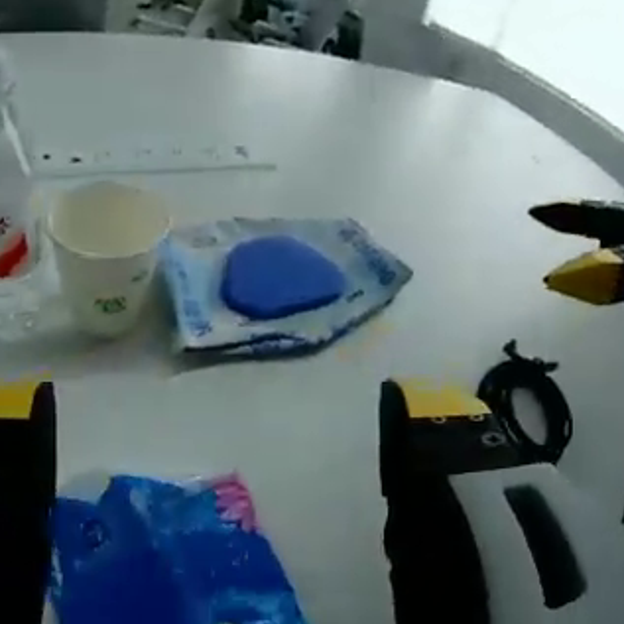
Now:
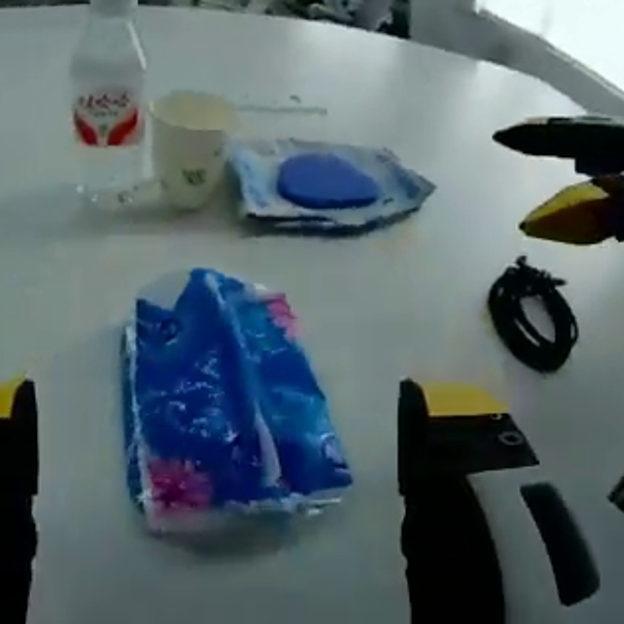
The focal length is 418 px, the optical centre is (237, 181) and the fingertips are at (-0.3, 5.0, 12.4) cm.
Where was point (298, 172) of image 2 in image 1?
[246, 268]
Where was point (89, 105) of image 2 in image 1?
out of view
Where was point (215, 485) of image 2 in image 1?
out of view
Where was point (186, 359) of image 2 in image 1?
[115, 580]
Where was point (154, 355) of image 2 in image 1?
[79, 562]
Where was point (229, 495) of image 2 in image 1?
out of view
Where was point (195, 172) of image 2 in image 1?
[112, 300]
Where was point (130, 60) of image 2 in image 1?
[7, 160]
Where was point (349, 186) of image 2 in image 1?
[310, 280]
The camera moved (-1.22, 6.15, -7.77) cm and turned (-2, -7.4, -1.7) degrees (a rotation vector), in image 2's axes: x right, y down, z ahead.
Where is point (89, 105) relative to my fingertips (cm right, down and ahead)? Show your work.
Match in image 1: out of view, so can't triangulate
Depth ≈ 28.5 cm
Right of the camera ≈ -10.6 cm
Down from the camera ≈ -5.5 cm
From the fingertips = (right, down, depth) − fingertips = (-10.6, -5.5, 28.5) − (-0.3, 5.0, 12.4) = (-10.3, -10.5, 16.1) cm
Between the fingers? no
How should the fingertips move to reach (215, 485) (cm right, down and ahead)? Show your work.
Match in image 1: out of view, so can't triangulate
Depth ≈ 15.1 cm
Right of the camera ≈ -1.0 cm
Down from the camera ≈ 13.6 cm
From the fingertips = (right, down, depth) − fingertips = (-1.0, 13.6, 15.1) − (-0.3, 5.0, 12.4) = (-0.7, 8.6, 2.7) cm
Between the fingers? no
